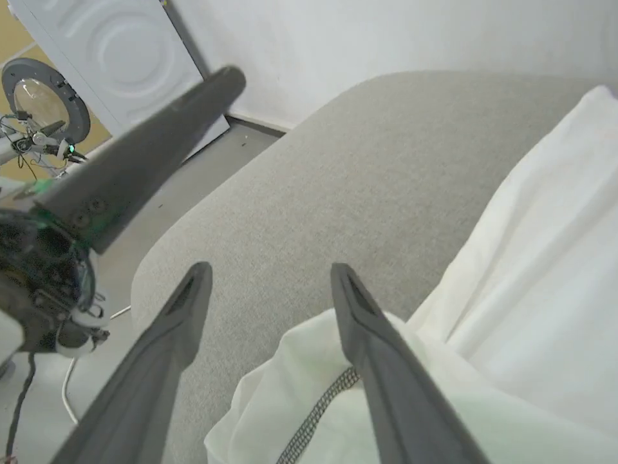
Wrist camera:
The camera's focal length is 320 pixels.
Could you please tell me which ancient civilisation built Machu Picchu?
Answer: The Inca
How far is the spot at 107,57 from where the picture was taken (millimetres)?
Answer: Around 1247mm.
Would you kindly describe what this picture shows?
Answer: A gripper's two dark fingers reach over a grey surface with a white item that has a dark zip-like strip, while robotic equipment and a white panel with round markings appear on the left.
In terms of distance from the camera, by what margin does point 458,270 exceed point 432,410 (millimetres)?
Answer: I'd say 153mm.
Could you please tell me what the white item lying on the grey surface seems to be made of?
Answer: Soft fabric
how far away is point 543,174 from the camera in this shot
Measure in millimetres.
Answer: Close to 255mm.
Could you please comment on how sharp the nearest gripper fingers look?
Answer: The nearest gripper fingers look rather soft and blurry.
